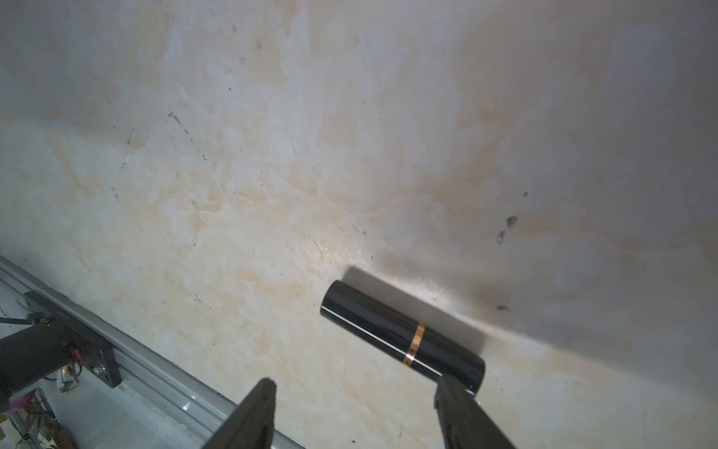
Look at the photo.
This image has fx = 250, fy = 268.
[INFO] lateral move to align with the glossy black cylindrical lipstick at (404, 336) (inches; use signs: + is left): -0.9
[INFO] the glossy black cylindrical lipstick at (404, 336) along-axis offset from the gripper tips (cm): 2.4
